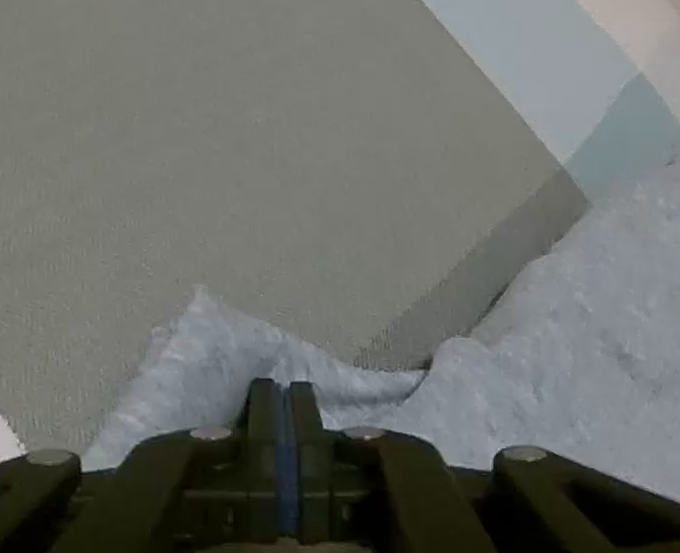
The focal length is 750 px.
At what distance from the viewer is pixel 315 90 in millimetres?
231

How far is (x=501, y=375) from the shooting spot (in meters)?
0.193

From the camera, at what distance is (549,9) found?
389 millimetres

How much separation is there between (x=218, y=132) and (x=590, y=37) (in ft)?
0.968

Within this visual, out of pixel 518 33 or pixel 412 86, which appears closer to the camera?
pixel 412 86

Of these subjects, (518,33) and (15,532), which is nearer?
(15,532)

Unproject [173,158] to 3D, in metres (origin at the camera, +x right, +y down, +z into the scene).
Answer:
(-0.042, -0.030, 0.185)

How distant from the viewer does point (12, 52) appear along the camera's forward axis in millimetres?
170

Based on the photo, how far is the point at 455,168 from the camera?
0.832ft

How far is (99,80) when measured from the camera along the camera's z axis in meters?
0.182

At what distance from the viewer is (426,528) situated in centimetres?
7.9

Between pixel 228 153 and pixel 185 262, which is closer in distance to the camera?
pixel 185 262

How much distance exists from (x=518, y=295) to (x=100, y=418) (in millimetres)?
128

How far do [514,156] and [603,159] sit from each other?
72 millimetres

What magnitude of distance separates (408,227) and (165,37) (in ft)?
0.302

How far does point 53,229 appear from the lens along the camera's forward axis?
6.13 inches

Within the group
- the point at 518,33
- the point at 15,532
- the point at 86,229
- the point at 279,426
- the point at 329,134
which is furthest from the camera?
the point at 518,33

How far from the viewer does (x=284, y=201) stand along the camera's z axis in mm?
200

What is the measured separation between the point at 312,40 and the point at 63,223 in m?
0.123

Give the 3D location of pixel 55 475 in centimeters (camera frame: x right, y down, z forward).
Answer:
(-3.9, 2.8, 9.5)

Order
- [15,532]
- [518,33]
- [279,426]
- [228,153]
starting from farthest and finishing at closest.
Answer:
[518,33], [228,153], [279,426], [15,532]

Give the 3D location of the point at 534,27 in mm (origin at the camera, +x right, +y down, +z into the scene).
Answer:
(103, -127, 362)

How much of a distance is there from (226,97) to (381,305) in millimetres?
74
